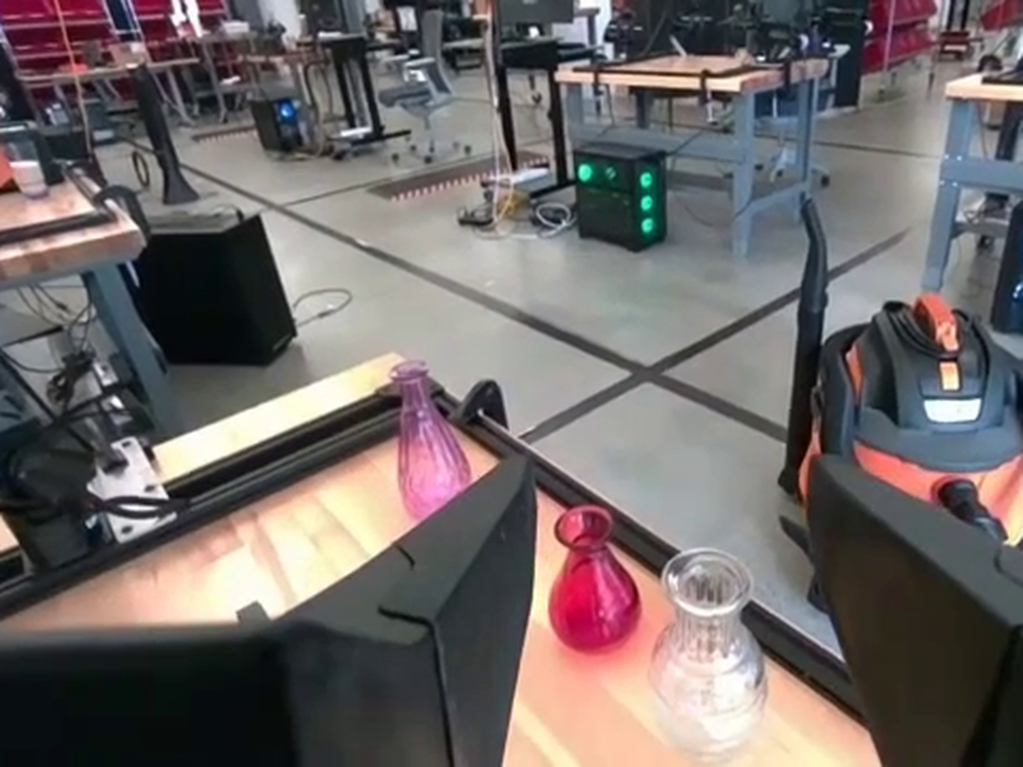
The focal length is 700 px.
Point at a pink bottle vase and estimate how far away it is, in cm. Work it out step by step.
Location: (435, 469)
Endpoints: (400, 441), (455, 437)
Apparent size = √((455 − 400)² + (441 − 437)²) = 55 px
Physical size ≈ 5.0 cm
Depth = focal length × physical size / apparent size = 700 × 5.0 / 55 = 63.6 cm
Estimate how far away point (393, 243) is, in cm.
406.0
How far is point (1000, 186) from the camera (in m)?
2.683
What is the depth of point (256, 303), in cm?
274.8
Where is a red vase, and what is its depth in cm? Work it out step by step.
Location: (595, 599)
Endpoints: (595, 508), (595, 650)
Apparent size = 650 − 508 = 142 px
Physical size ≈ 10.5 cm
Depth = focal length × physical size / apparent size = 700 × 10.5 / 142 = 51.8 cm
